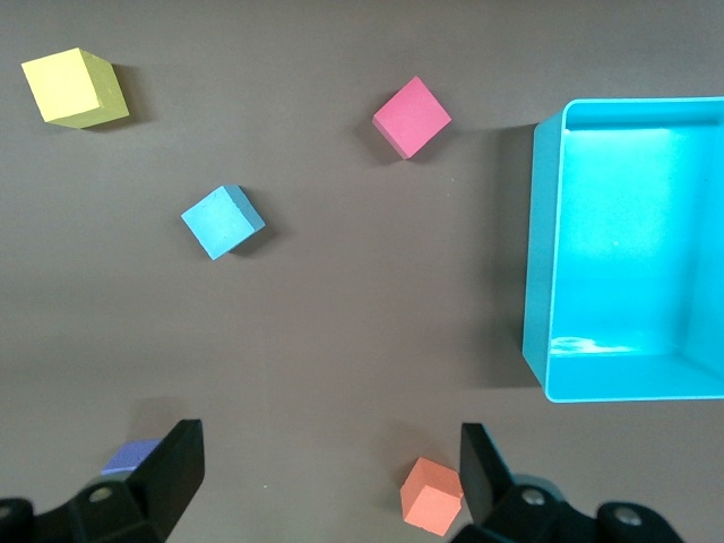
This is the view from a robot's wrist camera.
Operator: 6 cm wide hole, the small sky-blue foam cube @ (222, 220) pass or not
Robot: no
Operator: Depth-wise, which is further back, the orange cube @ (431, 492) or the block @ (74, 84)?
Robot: the orange cube
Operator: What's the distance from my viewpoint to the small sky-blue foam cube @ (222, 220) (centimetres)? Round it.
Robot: 49 cm
